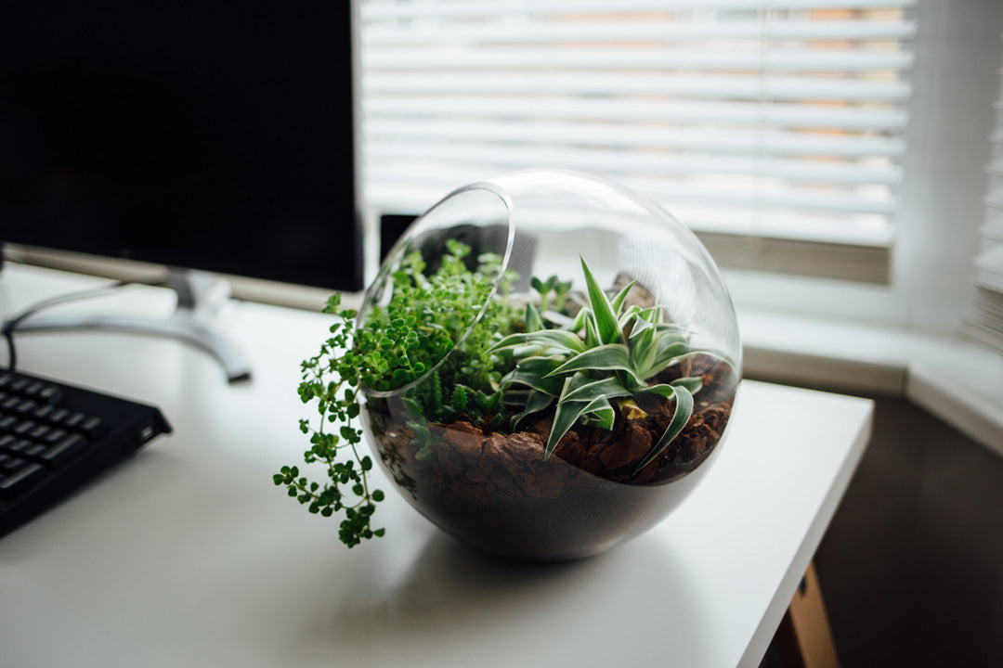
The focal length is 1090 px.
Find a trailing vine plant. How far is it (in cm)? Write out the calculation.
Pixel: (399, 366)
Edges: (303, 504), (492, 254)
Size in the image = sqrt((492 - 303)^2 + (504 - 254)^2) = 313 px
True size: about 17.9 cm
Distance from the camera = focal length * true size / size in the image = 1090 * 17.9 / 313 = 62.3 cm
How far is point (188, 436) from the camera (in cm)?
82.5
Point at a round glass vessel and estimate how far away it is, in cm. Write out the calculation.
Pixel: (550, 366)
Edges: (528, 558), (574, 173)
Size in the image = sqrt((574 - 528)^2 + (558 - 173)^2) = 388 px
True size: about 21.8 cm
Distance from the camera = focal length * true size / size in the image = 1090 * 21.8 / 388 = 61.2 cm
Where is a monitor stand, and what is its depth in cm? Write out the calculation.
Pixel: (175, 326)
Edges: (25, 319), (241, 350)
Size in the image = sqrt((241 - 25)^2 + (350 - 319)^2) = 218 px
True size: about 21.5 cm
Distance from the camera = focal length * true size / size in the image = 1090 * 21.5 / 218 = 107.5 cm
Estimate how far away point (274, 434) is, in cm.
82.7
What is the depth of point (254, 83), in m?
0.88
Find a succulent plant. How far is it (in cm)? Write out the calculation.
Pixel: (602, 366)
Edges: (493, 350), (732, 364)
Size in the image = sqrt((732 - 493)^2 + (364 - 350)^2) = 239 px
True size: about 13.1 cm
Distance from the camera = focal length * true size / size in the image = 1090 * 13.1 / 239 = 59.7 cm
